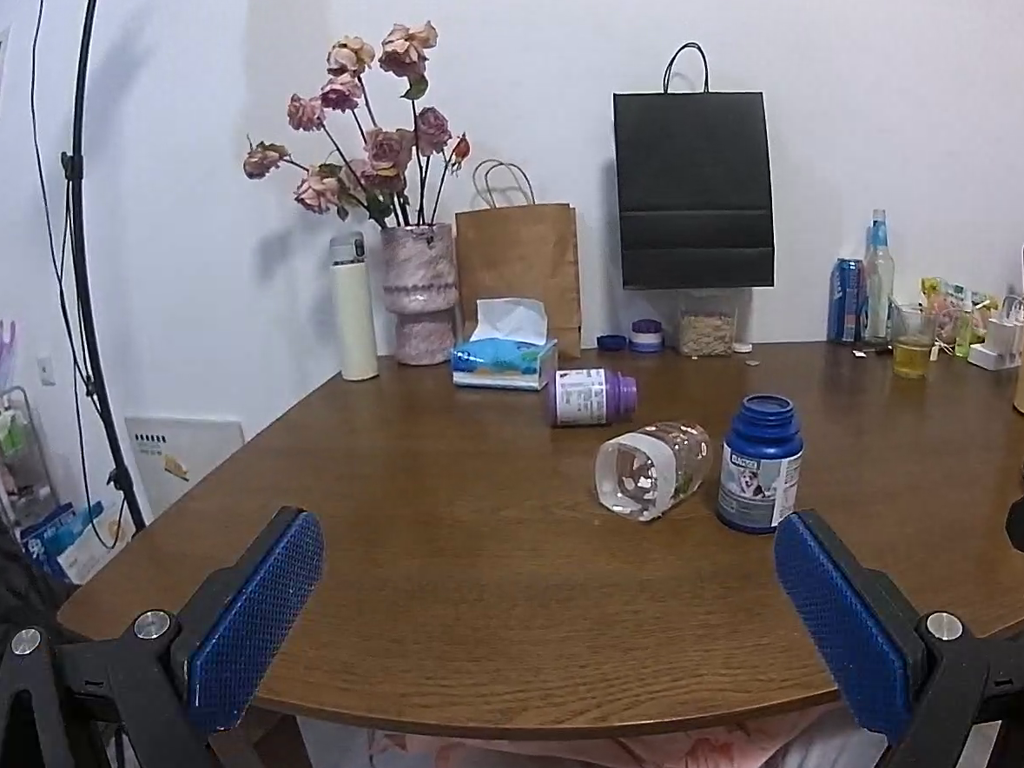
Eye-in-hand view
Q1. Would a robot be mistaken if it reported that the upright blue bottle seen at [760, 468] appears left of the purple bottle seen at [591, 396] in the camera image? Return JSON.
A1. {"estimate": "yes"}

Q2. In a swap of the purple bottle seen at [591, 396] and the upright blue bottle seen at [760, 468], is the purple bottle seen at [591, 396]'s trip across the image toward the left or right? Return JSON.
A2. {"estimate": "right"}

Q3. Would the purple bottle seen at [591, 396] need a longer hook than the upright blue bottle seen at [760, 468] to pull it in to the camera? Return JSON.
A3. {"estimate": "yes"}

